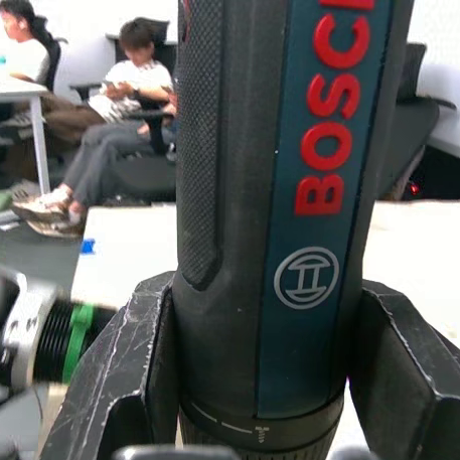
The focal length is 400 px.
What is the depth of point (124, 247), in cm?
54.0
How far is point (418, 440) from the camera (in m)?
0.060
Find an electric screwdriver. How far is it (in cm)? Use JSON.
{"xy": [288, 86], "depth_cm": 5.5}
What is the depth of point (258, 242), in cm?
6.1
